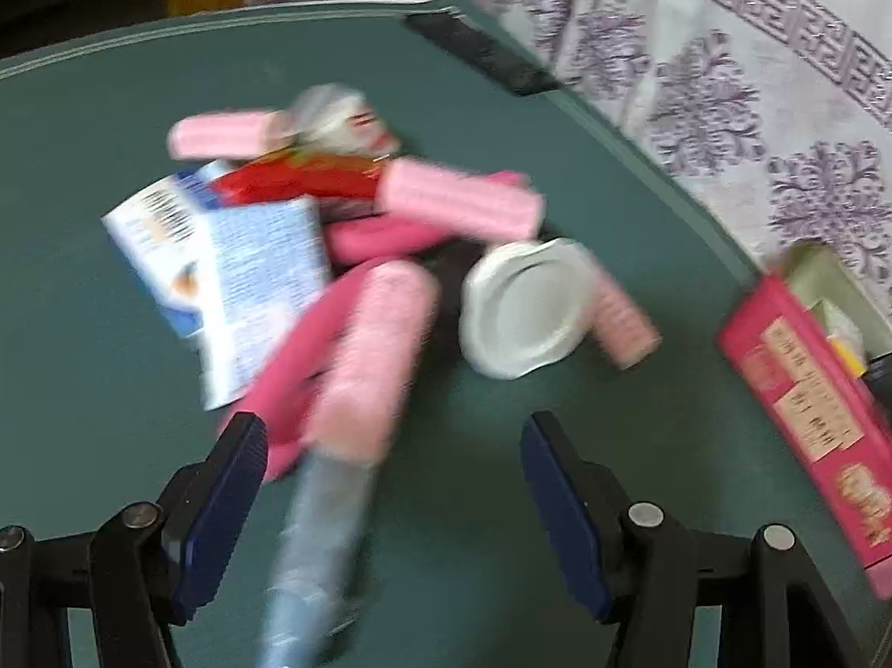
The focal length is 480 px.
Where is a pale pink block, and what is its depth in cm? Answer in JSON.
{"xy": [471, 206], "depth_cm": 21.2}
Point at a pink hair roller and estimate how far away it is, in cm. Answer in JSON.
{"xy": [209, 135], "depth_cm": 23.8}
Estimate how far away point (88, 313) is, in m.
0.190
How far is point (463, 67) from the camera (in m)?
0.414
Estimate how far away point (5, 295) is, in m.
0.183
